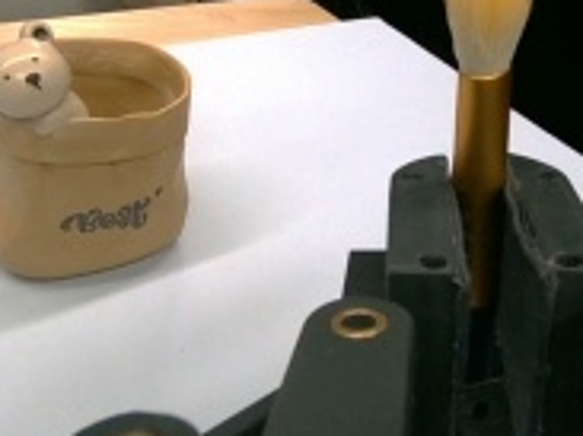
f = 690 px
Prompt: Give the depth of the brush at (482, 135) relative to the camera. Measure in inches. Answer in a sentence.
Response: The camera sees the brush at (482, 135) at a depth of 4 inches.

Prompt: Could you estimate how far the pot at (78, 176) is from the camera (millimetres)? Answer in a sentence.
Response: The distance between the lens and the pot at (78, 176) is 270 millimetres.

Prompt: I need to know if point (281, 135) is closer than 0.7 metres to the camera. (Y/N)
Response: Y.

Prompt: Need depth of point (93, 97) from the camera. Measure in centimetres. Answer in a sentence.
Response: Point (93, 97) has a depth from the camera of 32 centimetres.

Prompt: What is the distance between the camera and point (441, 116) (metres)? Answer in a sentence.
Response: From the lens, point (441, 116) is about 0.45 metres away.

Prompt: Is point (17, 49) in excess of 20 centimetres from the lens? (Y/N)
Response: Y.

